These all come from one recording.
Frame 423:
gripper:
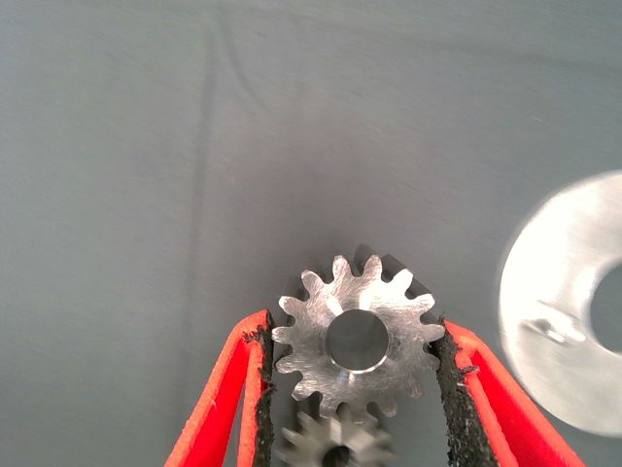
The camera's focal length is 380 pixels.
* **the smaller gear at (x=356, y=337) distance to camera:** 89 mm.
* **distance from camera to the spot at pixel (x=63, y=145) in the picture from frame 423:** 179 mm.
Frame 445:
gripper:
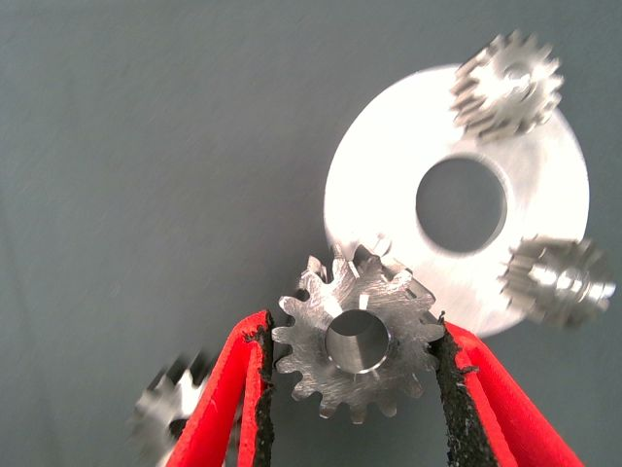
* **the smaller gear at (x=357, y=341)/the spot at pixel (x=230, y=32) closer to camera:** The smaller gear at (x=357, y=341).
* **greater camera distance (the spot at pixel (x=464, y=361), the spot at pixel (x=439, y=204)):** The spot at pixel (x=439, y=204).
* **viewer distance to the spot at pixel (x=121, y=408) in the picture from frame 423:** 191 mm.
